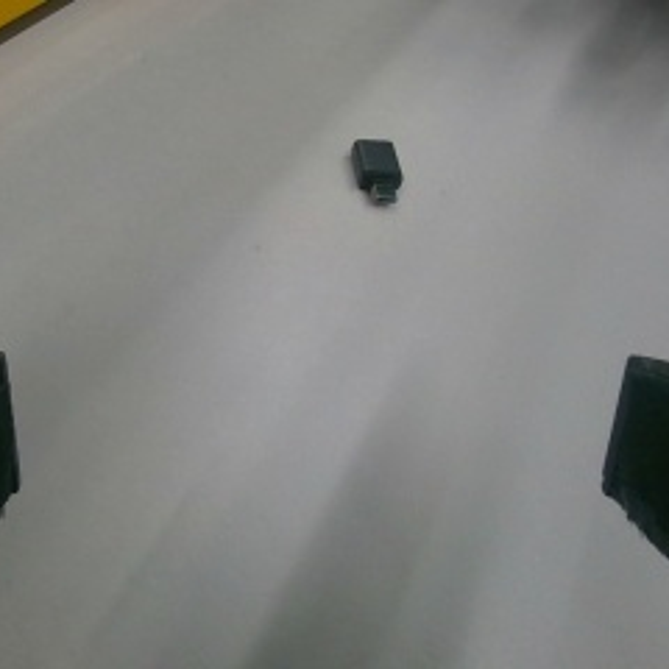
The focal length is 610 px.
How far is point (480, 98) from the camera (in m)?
0.251
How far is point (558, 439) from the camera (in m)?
0.164
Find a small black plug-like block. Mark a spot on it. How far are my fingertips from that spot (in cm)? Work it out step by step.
Where the fingertips would meet: at (308, 374), depth: about 11.4 cm
Small black plug-like block: at (372, 151), depth: about 21.1 cm
Ahead = object depth - fingertip depth = 21.1 - 11.4 = 9.7 cm
Right of the fingertips: about 3.1 cm
Down from the fingertips: about -7.1 cm
Distance = sqrt(ahead^2 + right^2 + down^2) = sqrt(9.7^2 + 3.1^2 + (-7.1)^2) = 12.4 cm
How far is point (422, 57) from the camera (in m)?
0.264
